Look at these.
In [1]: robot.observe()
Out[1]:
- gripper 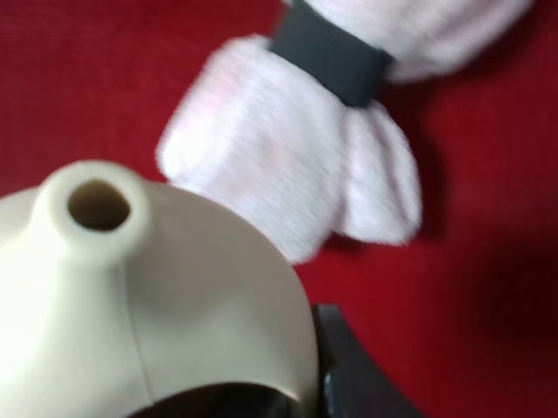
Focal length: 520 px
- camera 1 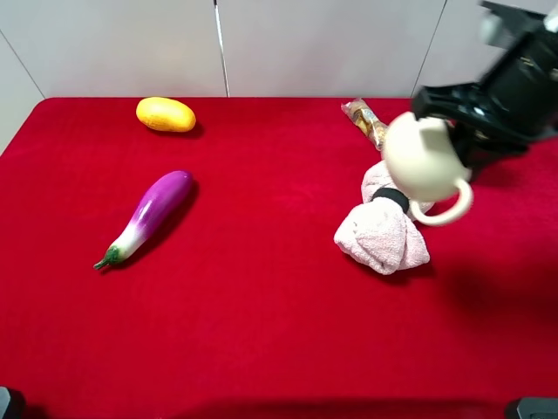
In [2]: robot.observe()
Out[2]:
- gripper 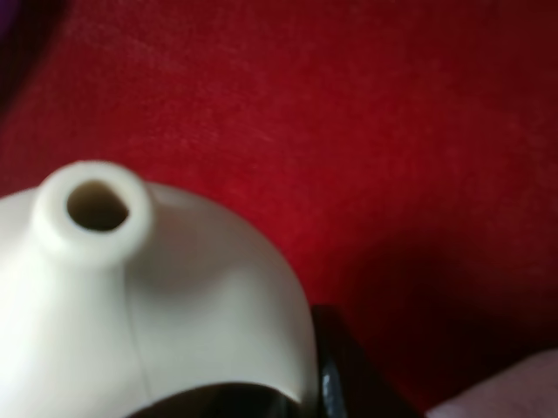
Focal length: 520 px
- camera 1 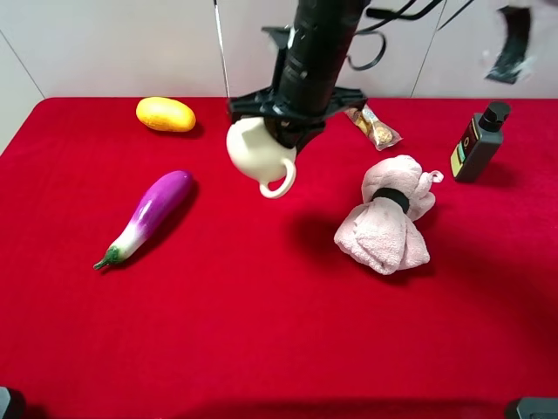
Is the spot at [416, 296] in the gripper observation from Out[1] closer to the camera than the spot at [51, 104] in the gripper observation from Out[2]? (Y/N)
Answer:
N
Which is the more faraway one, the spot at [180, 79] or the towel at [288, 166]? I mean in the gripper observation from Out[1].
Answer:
The spot at [180, 79]
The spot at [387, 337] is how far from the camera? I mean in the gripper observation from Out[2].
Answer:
25.2 centimetres
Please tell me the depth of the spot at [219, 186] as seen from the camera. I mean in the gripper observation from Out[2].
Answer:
24.6 centimetres
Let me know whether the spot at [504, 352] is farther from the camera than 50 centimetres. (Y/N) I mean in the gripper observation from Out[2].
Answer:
N
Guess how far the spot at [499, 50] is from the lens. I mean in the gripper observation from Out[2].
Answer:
21.1 centimetres
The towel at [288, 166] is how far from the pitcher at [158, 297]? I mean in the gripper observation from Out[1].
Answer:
14.8 centimetres
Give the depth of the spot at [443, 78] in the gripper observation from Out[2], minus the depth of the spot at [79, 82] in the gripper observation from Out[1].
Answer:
-9.3 centimetres
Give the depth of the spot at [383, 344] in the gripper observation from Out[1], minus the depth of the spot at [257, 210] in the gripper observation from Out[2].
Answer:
6.2 centimetres
